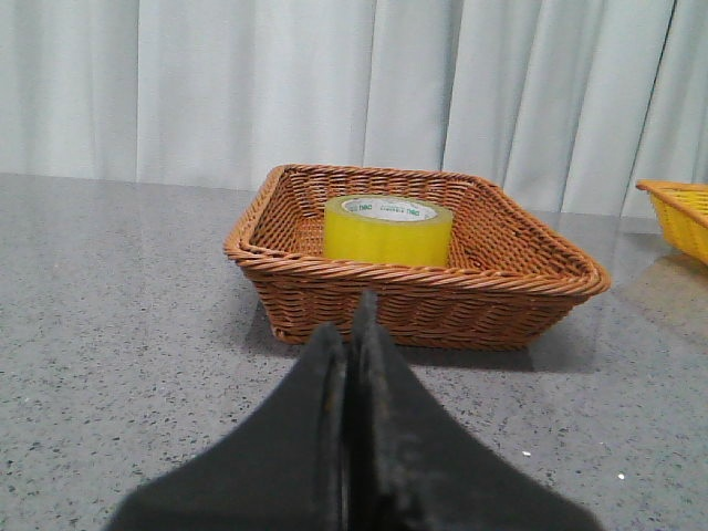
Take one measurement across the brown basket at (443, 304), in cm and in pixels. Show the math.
Real size ≈ 24.0 cm
Edges: (224, 251), (600, 264)
Apparent size = √((600 − 224)² + (264 − 251)²) = 376 px
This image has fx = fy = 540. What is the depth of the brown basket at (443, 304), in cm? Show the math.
Depth = focal length × real size ÷ apparent size = 540 × 24.0 ÷ 376 = 34.5 cm
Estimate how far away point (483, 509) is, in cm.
5.5
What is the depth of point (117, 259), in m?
0.48
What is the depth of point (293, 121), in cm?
76.1
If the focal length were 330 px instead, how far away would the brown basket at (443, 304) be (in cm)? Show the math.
Depth = focal length × real size ÷ apparent size = 330 × 24.0 ÷ 376 = 21.1 cm
